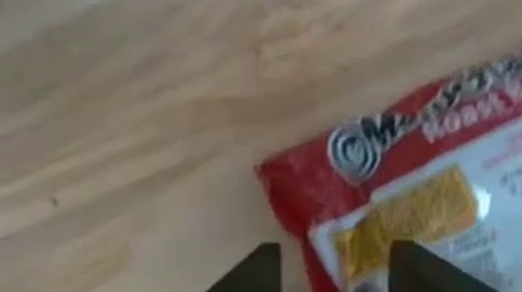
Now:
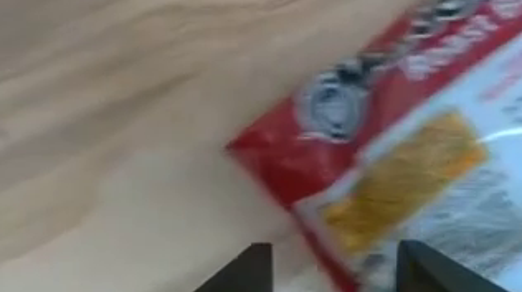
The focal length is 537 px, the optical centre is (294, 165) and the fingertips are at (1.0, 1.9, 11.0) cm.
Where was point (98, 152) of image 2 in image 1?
[136, 215]
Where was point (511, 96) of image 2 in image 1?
[510, 167]
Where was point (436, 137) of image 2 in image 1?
[440, 192]
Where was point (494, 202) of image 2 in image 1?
[481, 261]
